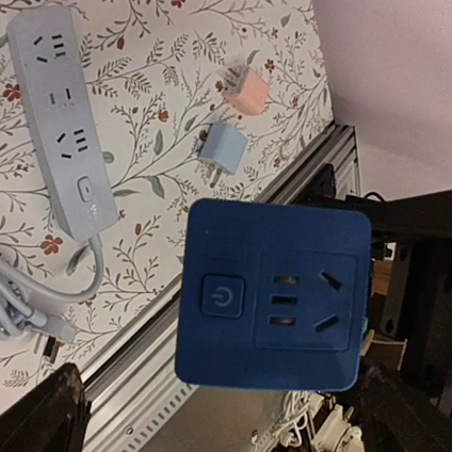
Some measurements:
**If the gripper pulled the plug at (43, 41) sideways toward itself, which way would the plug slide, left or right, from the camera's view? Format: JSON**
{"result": "right"}

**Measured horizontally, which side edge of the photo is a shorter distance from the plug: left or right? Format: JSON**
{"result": "left"}

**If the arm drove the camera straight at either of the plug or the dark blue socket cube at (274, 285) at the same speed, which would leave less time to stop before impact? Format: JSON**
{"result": "the dark blue socket cube"}

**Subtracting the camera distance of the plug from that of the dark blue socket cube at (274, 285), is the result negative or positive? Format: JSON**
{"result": "negative"}

